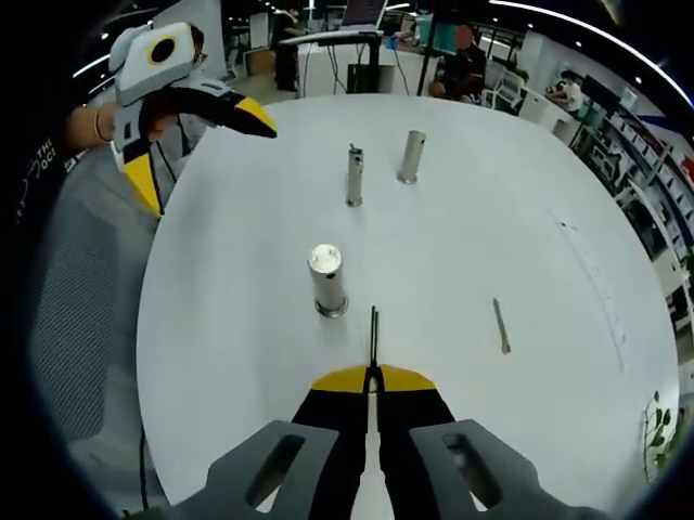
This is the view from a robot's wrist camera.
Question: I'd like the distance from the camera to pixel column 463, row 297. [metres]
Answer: 0.188 metres.

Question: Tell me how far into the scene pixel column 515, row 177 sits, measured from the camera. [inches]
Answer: 12.2 inches.

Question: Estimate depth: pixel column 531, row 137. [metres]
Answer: 0.467 metres.

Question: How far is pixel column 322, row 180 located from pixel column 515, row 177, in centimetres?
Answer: 32.0 centimetres.

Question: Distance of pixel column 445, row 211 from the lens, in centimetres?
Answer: 24.2 centimetres.

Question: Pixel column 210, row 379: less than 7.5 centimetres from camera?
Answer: Nope.

